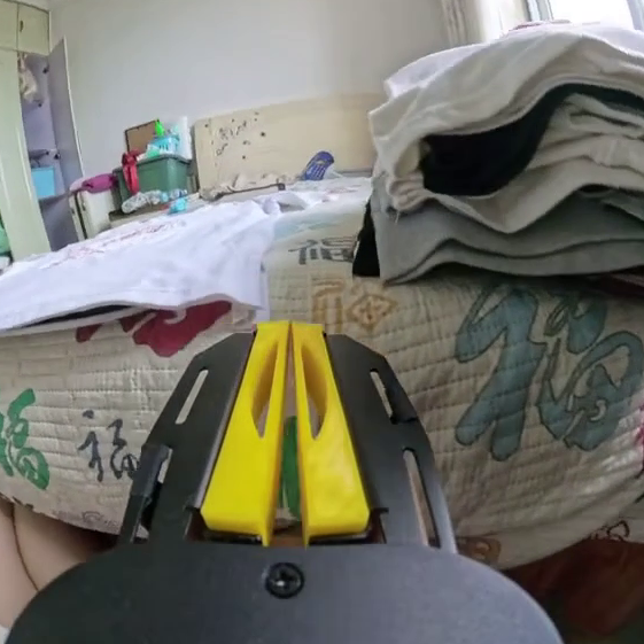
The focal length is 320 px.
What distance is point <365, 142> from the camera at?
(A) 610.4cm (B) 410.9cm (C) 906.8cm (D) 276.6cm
D
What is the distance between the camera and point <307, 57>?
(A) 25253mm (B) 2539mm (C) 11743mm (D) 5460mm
B
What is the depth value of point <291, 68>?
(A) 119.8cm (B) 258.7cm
B
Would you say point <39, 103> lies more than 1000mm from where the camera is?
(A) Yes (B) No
A
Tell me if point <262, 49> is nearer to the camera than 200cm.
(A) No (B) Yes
A
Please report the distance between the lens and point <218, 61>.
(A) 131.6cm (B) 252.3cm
B
